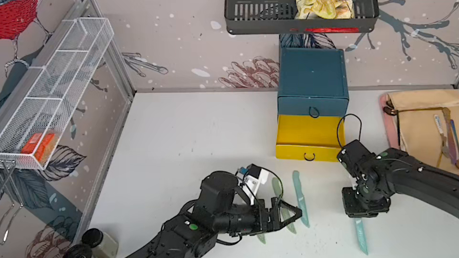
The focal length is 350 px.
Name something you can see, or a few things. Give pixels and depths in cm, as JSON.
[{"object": "black capped jar", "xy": [94, 238], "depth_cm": 79.1}, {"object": "red packet in rack", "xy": [38, 145], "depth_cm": 64.9}, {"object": "black wire basket", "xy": [253, 7], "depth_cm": 95.8}, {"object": "teal drawer cabinet", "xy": [314, 81], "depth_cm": 94.5}]
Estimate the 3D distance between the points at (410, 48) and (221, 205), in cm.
87.4
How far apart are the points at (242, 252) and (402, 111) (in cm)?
68.3
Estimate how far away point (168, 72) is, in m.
1.229
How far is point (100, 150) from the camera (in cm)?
112.4
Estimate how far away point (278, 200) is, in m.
0.710
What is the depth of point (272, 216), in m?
0.688
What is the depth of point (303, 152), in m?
0.931
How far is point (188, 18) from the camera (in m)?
1.082
